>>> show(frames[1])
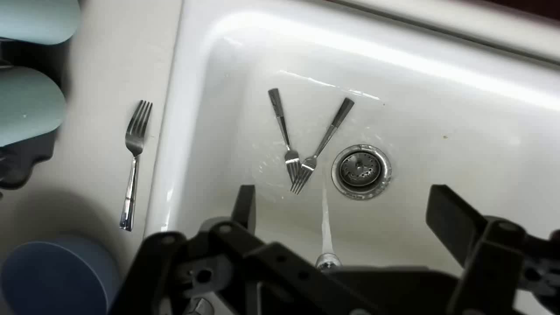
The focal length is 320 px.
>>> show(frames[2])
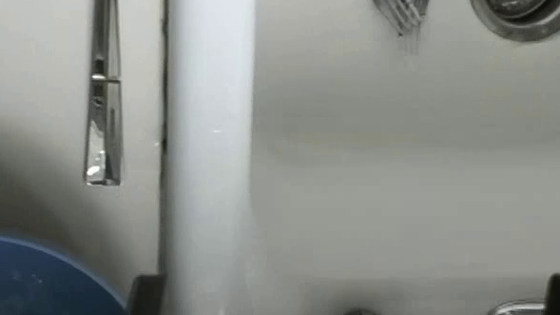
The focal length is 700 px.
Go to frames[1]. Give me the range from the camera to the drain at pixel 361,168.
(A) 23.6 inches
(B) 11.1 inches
A
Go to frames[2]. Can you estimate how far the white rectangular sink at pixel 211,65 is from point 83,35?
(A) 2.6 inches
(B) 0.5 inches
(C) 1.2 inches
A
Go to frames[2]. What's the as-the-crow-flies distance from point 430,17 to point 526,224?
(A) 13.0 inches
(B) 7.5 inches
B
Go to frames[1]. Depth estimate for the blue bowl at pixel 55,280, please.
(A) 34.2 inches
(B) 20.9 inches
B
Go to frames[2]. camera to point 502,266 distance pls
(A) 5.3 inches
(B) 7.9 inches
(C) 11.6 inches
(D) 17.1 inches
D
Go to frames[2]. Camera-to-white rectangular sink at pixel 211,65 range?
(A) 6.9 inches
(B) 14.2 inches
B
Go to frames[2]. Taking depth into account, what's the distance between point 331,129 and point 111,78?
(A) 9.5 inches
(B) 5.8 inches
A
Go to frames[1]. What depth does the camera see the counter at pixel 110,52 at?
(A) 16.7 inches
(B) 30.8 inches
A
